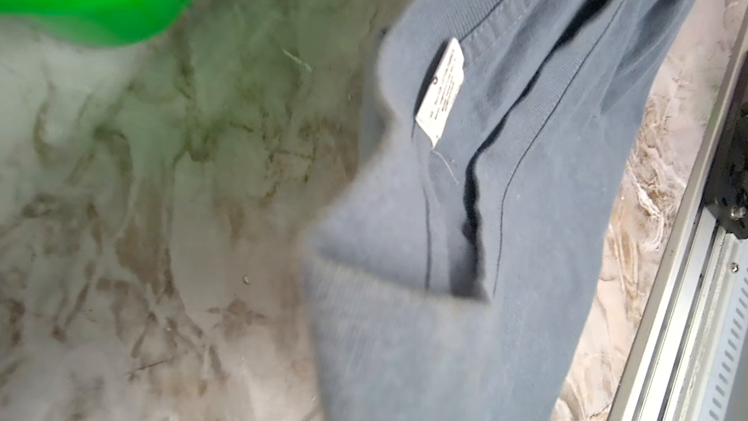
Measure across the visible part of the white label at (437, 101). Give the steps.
Real span ≈ 3.0 cm
Endpoints: (425, 133), (460, 46)
Span in the image = √((460 - 425)² + (133 - 46)²) = 94 px
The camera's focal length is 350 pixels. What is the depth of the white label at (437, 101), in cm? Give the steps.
Distance = focal length × real span / span in the image = 350 × 3.0 / 94 = 11.2 cm
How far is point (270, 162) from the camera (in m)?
0.17
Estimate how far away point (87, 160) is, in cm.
14.4
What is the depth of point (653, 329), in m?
0.29
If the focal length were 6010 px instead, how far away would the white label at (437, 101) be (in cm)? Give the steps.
Distance = focal length × real span / span in the image = 6010 × 3.0 / 94 = 191.8 cm
